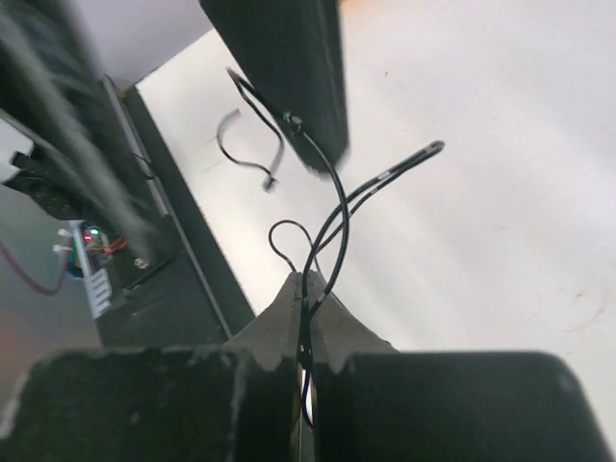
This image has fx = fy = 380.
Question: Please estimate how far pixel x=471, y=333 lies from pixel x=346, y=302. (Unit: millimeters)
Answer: 106

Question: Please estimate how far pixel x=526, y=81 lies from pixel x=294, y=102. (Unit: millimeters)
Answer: 379

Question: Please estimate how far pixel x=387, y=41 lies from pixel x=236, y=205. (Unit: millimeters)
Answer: 274

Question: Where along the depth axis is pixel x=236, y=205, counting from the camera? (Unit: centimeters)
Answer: 42.9

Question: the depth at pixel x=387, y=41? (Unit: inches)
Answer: 18.1

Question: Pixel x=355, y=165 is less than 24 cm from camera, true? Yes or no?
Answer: No

